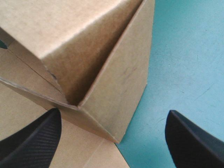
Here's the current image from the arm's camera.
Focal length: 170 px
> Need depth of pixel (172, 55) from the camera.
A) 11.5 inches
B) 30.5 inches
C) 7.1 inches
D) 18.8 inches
A)
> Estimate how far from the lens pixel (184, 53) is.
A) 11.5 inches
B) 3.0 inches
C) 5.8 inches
A)
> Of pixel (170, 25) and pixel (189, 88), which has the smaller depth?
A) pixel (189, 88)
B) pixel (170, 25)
A)
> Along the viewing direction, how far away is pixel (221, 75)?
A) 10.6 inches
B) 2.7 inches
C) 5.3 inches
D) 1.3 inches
A)
